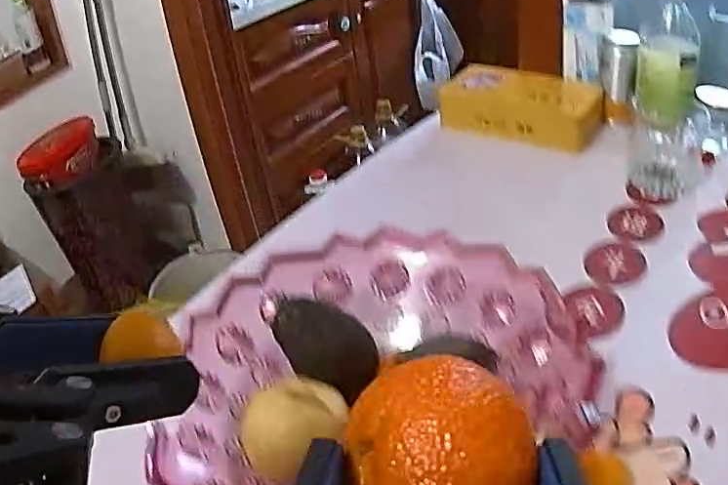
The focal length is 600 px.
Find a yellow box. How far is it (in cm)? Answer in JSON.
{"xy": [531, 108], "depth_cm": 64.4}
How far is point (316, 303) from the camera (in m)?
0.378
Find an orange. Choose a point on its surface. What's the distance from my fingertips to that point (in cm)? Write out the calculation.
Where the fingertips would meet: at (443, 462), depth ~ 12.9 cm
Orange: at (438, 438), depth ~ 10.6 cm
Ahead = object depth - fingertip depth = 10.6 - 12.9 = -2.3 cm
Right of the fingertips ~ -0.1 cm
Down from the fingertips ~ -1.1 cm
Distance = sqrt(ahead**2 + right**2 + down**2) = sqrt((-2.3)**2 + (-0.1)**2 + (-1.1)**2) = 2.6 cm
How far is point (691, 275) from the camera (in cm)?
48.8
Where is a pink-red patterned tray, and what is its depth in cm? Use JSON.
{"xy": [412, 289], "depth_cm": 43.6}
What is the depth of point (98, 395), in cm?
13.4
